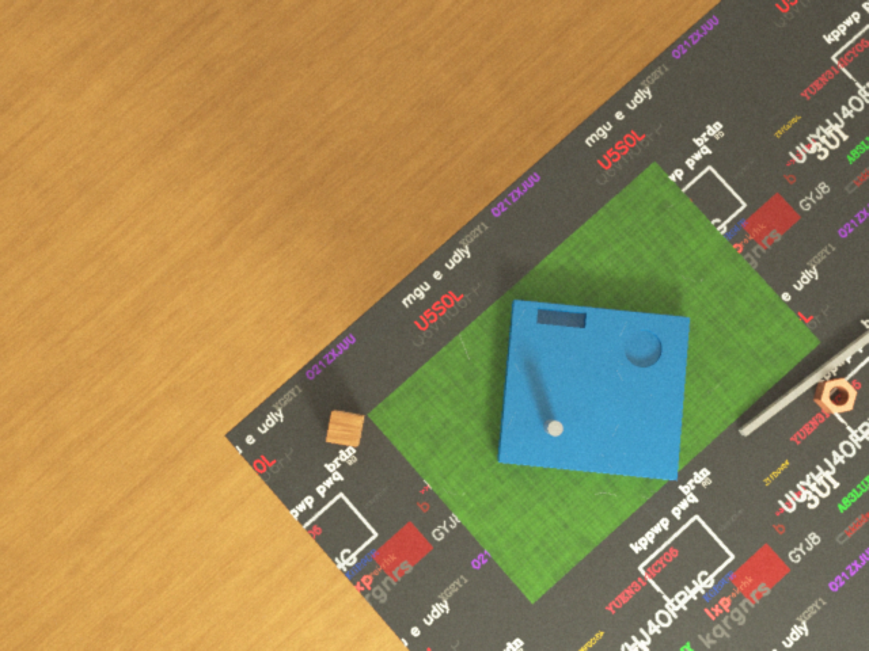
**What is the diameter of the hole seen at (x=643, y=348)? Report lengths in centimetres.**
4.6

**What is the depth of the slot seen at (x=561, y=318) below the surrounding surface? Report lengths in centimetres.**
1.4

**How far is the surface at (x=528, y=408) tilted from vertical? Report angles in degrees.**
90

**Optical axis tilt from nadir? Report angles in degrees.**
4

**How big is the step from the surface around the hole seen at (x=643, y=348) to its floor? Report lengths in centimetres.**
0.6

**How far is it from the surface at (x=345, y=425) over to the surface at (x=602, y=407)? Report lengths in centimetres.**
31.0

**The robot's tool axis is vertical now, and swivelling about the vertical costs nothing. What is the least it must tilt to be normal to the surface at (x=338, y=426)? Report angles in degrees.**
0

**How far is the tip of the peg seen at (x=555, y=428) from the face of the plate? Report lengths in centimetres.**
4.0

